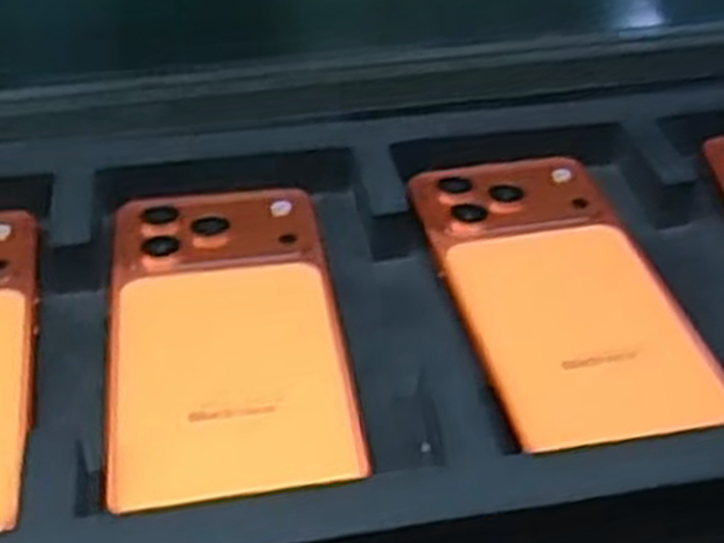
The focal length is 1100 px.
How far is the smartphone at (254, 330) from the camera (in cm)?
37.3
